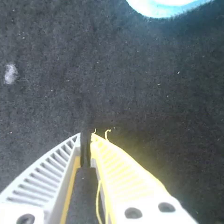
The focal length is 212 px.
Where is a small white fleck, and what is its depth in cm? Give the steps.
Location: (10, 73)
Edge pixels: (9, 84), (12, 63)
Apparent size = √((12 - 9)² + (84 - 63)²) = 21 px
True size ≈ 1.5 cm
Depth = focal length · true size / apparent size = 212 · 1.5 / 21 = 15.1 cm
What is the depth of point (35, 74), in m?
0.15
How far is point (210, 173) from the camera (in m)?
0.14
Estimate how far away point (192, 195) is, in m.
0.14
